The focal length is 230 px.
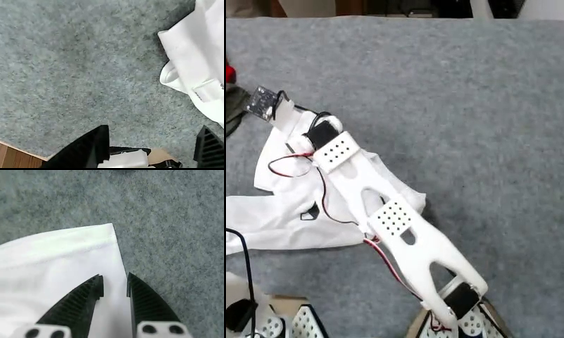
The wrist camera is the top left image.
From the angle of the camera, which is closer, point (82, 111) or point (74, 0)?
point (74, 0)

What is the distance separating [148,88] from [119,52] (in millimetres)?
40

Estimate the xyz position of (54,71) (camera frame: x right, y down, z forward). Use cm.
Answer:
(-3.8, -0.9, 15.8)

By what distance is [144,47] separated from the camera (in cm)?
15.0

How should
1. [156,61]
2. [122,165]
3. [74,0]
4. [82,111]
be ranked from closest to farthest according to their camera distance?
[74,0], [156,61], [82,111], [122,165]

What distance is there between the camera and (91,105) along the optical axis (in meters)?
0.182

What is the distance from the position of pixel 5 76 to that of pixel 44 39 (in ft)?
0.130

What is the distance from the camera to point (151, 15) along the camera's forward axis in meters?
0.136

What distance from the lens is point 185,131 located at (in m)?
0.211

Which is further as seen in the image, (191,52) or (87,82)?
(87,82)

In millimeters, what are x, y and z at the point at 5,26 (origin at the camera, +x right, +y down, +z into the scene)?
(-60, -32, 135)

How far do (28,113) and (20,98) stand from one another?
0.054ft

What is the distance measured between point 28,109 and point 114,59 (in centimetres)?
7.8

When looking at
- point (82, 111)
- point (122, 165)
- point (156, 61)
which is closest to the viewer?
point (156, 61)

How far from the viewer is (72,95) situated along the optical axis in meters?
0.174

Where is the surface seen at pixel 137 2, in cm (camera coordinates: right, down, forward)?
(1.4, -4.4, 13.0)

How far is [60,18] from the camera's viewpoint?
0.133m

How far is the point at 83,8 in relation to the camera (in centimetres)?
13.0

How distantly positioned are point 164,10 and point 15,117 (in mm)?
134

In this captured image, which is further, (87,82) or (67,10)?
(87,82)

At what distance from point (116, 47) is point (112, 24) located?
0.016 m

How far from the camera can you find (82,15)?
133mm

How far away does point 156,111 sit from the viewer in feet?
0.628
